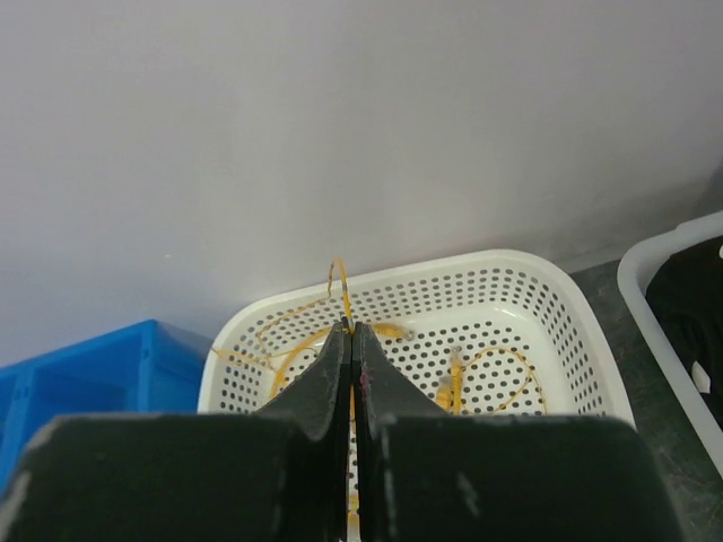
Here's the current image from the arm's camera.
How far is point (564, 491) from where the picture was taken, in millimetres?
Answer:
31 mm
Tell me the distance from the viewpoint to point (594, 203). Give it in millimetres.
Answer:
416 mm
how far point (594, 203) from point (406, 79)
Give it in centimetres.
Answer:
25.2 cm
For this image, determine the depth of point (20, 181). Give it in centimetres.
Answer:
27.6 cm
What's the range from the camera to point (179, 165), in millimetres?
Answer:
290 mm
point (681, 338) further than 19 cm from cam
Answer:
yes
